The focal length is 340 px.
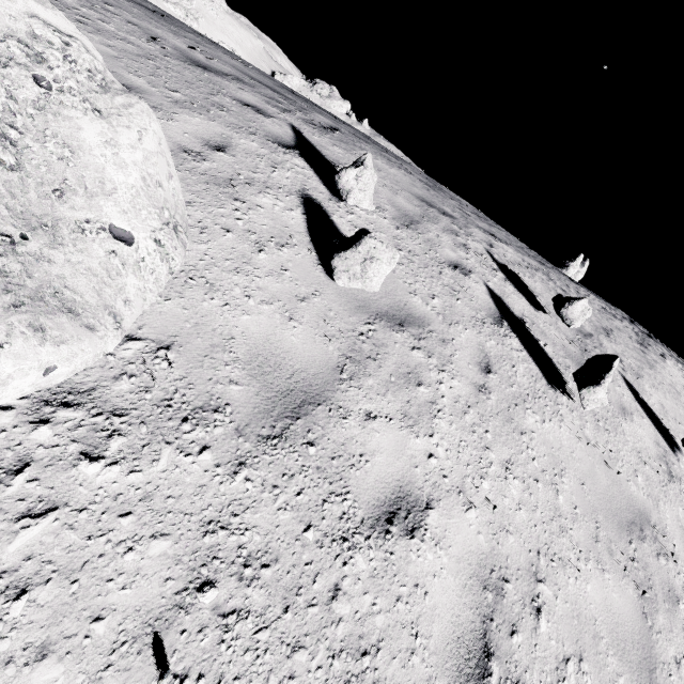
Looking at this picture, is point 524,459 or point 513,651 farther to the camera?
point 524,459

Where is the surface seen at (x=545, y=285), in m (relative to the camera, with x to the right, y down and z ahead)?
(4.88, -1.34, 8.20)

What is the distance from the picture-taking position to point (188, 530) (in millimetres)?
1863

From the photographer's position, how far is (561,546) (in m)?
3.40

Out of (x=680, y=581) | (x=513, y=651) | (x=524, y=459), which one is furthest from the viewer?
(x=680, y=581)

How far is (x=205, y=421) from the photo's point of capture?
220cm

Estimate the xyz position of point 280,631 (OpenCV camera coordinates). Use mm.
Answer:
(-333, 1567, 1854)

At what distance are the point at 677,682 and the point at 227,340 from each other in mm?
5325

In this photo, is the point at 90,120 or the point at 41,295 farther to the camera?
the point at 90,120

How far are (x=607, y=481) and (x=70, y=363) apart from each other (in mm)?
5918

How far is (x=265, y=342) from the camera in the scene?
277 cm

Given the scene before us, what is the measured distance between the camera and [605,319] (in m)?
10.8

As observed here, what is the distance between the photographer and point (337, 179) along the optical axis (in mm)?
4445

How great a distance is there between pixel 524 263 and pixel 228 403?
8.40 m

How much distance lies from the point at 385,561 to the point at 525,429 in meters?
2.62

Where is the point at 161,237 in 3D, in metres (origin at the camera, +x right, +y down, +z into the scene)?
(-1.34, -0.77, 2.54)

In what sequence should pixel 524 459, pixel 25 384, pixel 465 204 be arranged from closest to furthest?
1. pixel 25 384
2. pixel 524 459
3. pixel 465 204

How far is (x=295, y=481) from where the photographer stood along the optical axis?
2.31m

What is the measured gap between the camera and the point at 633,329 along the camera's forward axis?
12758 mm

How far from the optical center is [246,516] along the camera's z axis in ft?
6.71

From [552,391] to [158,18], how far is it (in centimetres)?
944

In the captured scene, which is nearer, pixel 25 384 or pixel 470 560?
pixel 25 384

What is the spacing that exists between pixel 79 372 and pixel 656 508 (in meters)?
7.05
